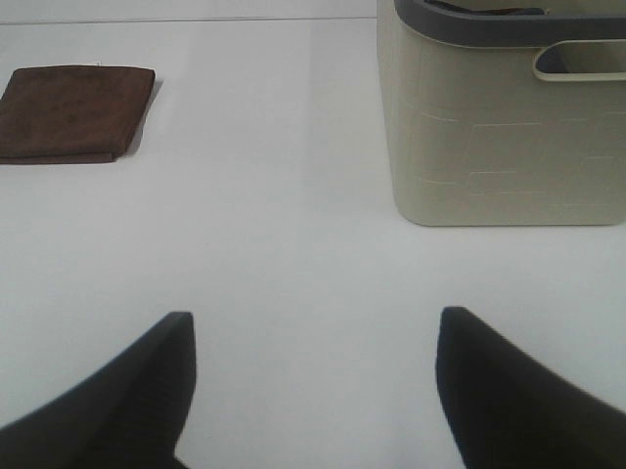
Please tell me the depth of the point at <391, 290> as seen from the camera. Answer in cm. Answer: 41.2 centimetres
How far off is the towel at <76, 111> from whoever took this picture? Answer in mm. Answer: 557 millimetres
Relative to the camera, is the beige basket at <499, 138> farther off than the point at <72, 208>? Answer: Nope
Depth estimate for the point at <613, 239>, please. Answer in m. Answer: 0.440 metres
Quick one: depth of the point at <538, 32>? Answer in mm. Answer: 284 millimetres
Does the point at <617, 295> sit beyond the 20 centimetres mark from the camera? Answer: Yep
